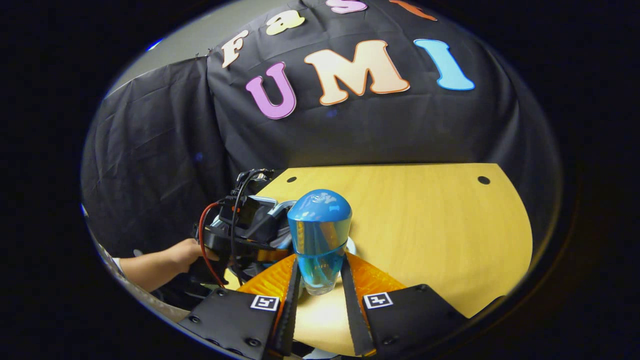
distance between the blue bottle at <320, 235> and the spot at <440, 167> (centimeters) = 70.9
the spot at <440, 167> distance from viewpoint (centimeters) = 55.5
further back: the spot at <434, 164> or the blue bottle at <320, 235> = spot at <434, 164>
estimated depth of the spot at <375, 243> (centimeters) = 37.6
the spot at <296, 116> depth value (centimeters) = 71.7
depth diff the spot at <396, 248> - the spot at <372, 281> (centimeters) = 24.9
the spot at <257, 149> depth value (centimeters) = 94.8
distance the spot at <375, 243> to the spot at <296, 116> (centimeters) = 69.7
